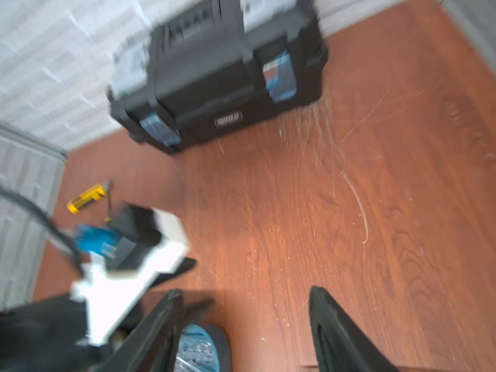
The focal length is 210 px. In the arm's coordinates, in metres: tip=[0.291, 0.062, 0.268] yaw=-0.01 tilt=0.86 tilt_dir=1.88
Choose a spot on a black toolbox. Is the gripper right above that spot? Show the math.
Black toolbox: at (214, 71)
Going straight down, the gripper lands at: (307, 275)
Error right in the image ≈ -0.105 m
Error up in the image ≈ 0.279 m
Image right, in the arm's axes = (cos(yaw), sin(yaw)) = (cos(-0.01), sin(-0.01)) = (1.000, -0.010)
Image up, in the arm's axes = (-sin(yaw), cos(yaw)) = (0.010, 1.000)
Move = error right × image right + error up × image up = -0.105 × (1.000, -0.010) + 0.279 × (0.010, 1.000) = (-0.102, 0.280) m
New position = tip + move = (0.291, 0.062) + (-0.102, 0.280) = (0.189, 0.342) m
Length of the move = √((-0.102)² + 0.280²) = 0.298 m
Lined up (within 0.02 m)? 0.298 ≥ 0.02, so no
